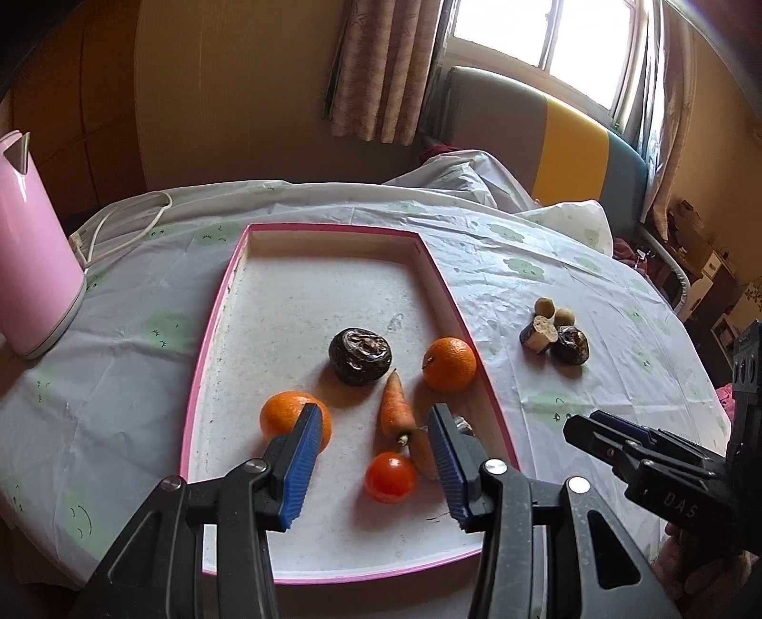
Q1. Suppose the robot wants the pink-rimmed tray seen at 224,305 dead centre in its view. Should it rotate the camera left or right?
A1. Left

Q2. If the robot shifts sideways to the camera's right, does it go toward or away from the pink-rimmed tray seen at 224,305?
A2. Away from

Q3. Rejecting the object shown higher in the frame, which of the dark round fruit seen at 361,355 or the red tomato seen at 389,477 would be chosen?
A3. The red tomato

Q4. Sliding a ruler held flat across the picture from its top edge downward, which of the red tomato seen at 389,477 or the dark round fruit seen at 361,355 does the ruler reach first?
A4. The dark round fruit

